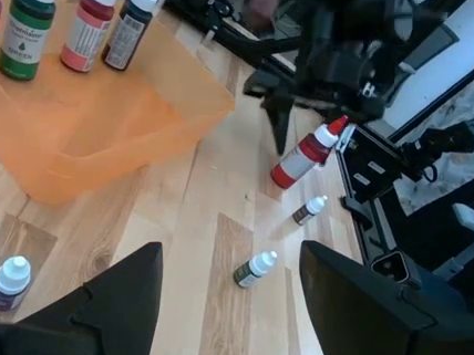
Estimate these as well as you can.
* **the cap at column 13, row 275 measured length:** 2.4 centimetres.
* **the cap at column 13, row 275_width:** 1.7 centimetres.
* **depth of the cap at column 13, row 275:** 19.8 centimetres.
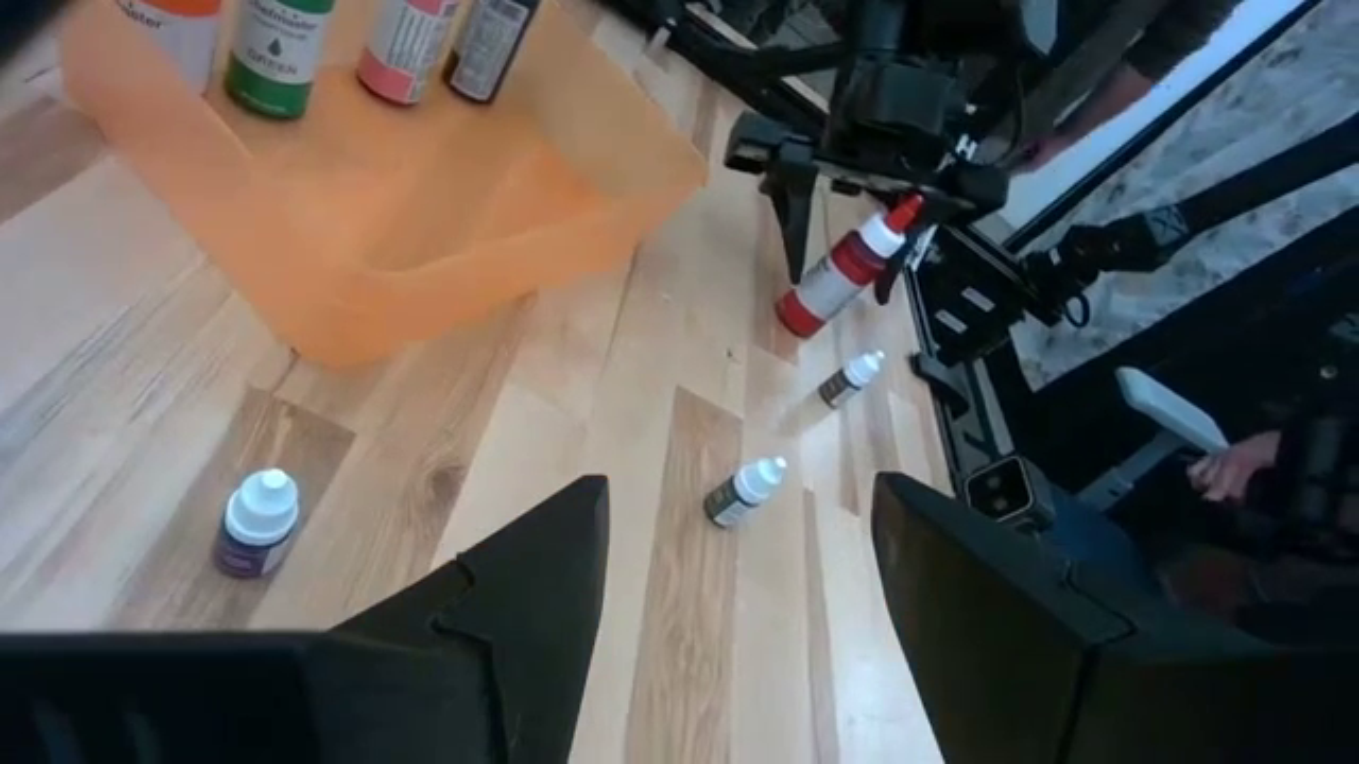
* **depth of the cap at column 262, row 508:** 19.1 centimetres.
